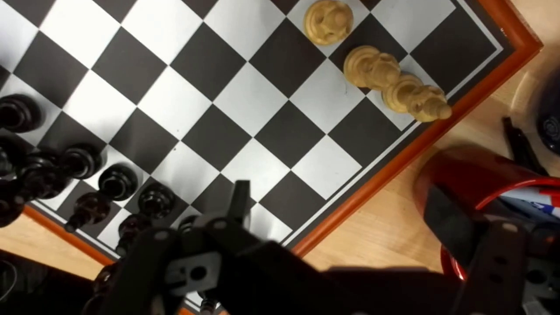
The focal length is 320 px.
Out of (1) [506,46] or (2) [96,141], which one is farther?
(2) [96,141]

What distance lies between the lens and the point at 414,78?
210mm

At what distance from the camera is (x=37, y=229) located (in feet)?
0.969

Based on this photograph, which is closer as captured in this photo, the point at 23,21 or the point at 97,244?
the point at 23,21

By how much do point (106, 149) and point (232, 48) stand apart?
0.413ft

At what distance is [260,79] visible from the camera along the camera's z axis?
23.1cm

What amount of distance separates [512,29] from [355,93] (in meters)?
0.114

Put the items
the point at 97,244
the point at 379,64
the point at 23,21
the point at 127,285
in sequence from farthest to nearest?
the point at 97,244 → the point at 23,21 → the point at 379,64 → the point at 127,285

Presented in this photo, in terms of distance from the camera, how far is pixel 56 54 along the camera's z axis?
22.5 cm

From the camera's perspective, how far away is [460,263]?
13.2 cm

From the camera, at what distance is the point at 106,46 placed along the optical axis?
223 mm

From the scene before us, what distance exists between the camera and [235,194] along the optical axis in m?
0.139

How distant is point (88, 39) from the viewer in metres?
0.221

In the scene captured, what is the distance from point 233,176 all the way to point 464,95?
0.183 m

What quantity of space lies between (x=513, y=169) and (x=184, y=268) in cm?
22.0

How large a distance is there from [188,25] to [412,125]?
17.6cm

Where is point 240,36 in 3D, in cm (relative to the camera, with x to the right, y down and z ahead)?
(-2.7, -8.4, 22.1)

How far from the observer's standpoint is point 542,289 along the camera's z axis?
0.112 meters

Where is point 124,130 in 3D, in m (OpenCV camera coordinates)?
(-0.118, -0.021, 0.244)

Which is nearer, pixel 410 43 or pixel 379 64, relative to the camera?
pixel 379 64

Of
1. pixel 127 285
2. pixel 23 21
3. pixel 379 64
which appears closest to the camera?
pixel 127 285

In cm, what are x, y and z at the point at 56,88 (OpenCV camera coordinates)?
(-16.2, -5.1, 23.3)

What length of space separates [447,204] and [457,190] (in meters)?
0.100
